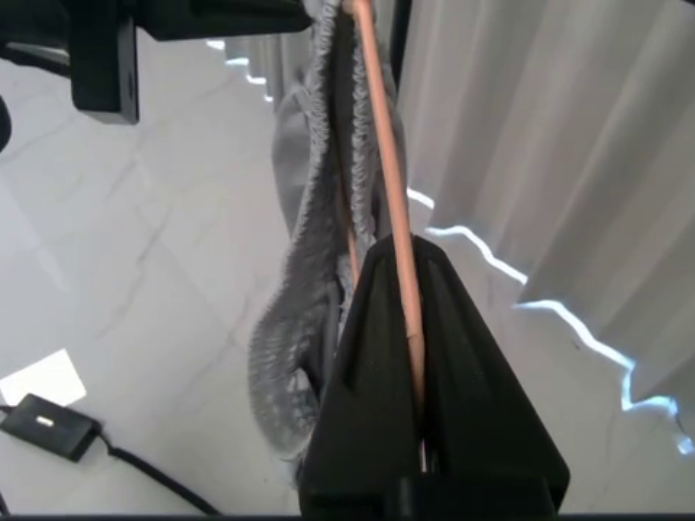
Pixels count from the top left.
1. how far is it the surface at (689, 426) to the surface at (235, 94)
Give it in feet. Roughly is fine. Digits only.
7
2. Assess if the surface at (116, 161) is at a larger distance from the camera than the surface at (663, 427).
Yes
3. Along the viewing direction, how far away is the surface at (235, 94), in feet? Roughly is fine. Digits only.
7
4. distance from camera to the surface at (203, 264), in feet? Roughly is fine. Digits only.
5
5. Compute the depth of the surface at (689, 426) in camera coordinates. Give it in feet. Roughly is fine. Digits only.
4
6. the camera and the surface at (55, 280) less than 7 ft apart?
Yes
7. Quick one: depth of the surface at (605, 449), in feet? Roughly is fine. Digits only.
4
8. I want to know how far the surface at (663, 427) is from the surface at (203, 264). Give it in feet. Roughly is fine. Digits only.
5
